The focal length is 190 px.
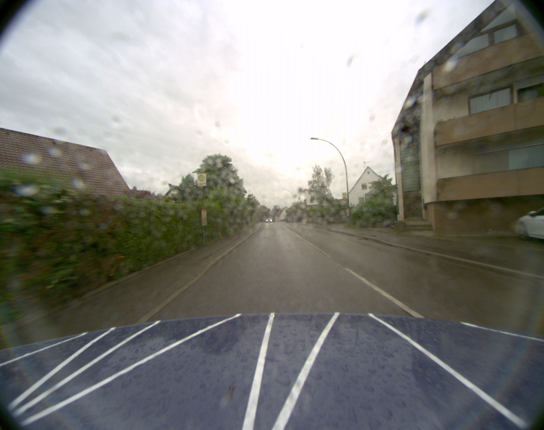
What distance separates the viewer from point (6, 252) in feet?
8.78

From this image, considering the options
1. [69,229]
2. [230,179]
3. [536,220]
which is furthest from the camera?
[230,179]

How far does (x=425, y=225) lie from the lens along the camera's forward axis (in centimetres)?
1201

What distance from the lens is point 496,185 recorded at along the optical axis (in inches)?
322

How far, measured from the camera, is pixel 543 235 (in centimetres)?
613

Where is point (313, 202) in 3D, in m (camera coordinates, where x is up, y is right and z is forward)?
(5.13, 13.95, 65.15)

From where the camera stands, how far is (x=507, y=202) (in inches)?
344

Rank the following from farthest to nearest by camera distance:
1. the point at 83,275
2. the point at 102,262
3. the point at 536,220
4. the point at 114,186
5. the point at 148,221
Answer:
the point at 114,186 → the point at 536,220 → the point at 148,221 → the point at 102,262 → the point at 83,275

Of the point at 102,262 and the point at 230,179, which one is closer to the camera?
the point at 102,262

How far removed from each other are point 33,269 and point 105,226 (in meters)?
1.22

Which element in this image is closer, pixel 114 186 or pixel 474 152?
pixel 474 152

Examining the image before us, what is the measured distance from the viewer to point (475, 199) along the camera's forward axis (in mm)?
8521

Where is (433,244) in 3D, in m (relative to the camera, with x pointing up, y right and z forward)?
(-1.23, 7.22, 8.60)

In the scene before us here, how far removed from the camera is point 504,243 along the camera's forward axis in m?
7.63

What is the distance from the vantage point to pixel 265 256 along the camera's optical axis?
792 centimetres

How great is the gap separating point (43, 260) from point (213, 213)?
321 inches

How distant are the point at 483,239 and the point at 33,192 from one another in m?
14.6

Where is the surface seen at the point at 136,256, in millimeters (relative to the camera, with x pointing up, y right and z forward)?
(-1001, -3516, 4915)

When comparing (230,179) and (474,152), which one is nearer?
(474,152)

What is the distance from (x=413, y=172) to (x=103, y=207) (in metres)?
19.1

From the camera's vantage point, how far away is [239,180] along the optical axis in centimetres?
2848

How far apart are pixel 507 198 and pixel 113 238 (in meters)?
13.9

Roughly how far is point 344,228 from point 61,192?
2013cm
